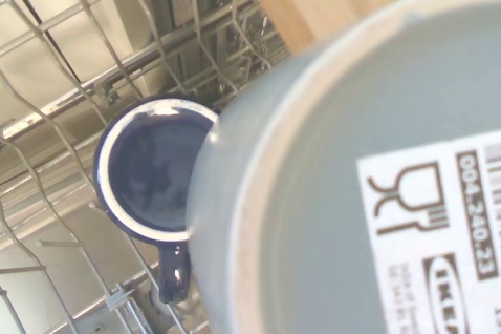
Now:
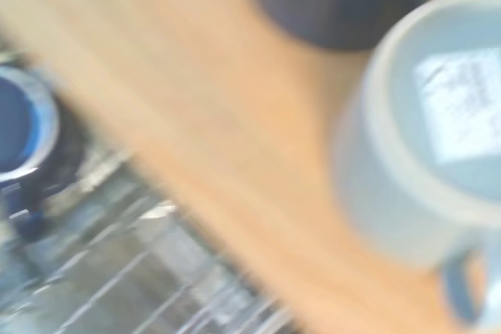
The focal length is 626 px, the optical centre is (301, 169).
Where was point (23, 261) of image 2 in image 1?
[142, 315]
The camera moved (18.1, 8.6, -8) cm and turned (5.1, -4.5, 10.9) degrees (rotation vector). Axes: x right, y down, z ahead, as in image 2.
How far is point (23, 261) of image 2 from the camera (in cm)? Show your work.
Match in image 1: (142, 315)
Lens distortion: small
With the camera's turn undone = (142, 315) rotated by (-5.1, 4.5, -10.9) degrees = (226, 396)
Disparity in x = 226 - 23 = 203 px
Pixels from centre = 226 - 301 = -75 px
Depth = (focal length * move right - pixels from centre * move ahead) / disparity = (626 * 18.1 - (-75) * (-8)) / 203 = (11330.6 - 600) / 203 = 10730.6 / 203 = 52.9 cm
